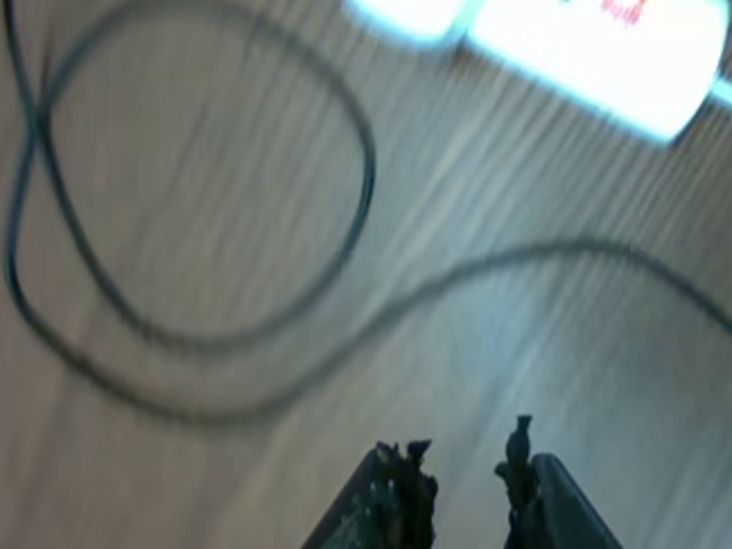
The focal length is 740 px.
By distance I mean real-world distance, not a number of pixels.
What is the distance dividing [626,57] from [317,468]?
0.781 ft

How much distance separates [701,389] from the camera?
12.26 inches

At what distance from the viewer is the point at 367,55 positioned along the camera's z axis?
349 mm

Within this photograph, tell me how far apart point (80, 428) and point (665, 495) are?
0.951 feet

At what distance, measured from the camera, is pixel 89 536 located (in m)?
0.41

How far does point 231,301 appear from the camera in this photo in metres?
0.38

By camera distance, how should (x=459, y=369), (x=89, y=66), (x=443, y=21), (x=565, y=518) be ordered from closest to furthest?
(x=565, y=518) < (x=443, y=21) < (x=459, y=369) < (x=89, y=66)

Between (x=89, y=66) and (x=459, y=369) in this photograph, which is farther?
(x=89, y=66)

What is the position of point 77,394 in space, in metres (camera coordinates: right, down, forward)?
(-0.144, 0.060, 0.403)

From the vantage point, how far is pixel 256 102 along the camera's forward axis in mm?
367

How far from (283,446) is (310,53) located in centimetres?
19.1

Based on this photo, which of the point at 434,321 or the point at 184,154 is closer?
the point at 434,321

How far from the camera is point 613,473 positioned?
1.066 ft

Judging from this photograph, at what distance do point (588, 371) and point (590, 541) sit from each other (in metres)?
0.27

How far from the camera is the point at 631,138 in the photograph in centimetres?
31.4

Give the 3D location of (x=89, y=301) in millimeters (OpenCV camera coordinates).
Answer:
(-138, 13, 399)

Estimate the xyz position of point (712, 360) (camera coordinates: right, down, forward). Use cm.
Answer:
(15.3, 3.9, 30.9)

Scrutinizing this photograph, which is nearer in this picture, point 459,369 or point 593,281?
point 593,281

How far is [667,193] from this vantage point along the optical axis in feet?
1.02

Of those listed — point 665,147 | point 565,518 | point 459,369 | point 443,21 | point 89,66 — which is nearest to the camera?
point 565,518

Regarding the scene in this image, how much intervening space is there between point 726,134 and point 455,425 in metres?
0.18

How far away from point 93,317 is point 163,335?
0.130ft

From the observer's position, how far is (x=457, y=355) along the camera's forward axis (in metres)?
0.34
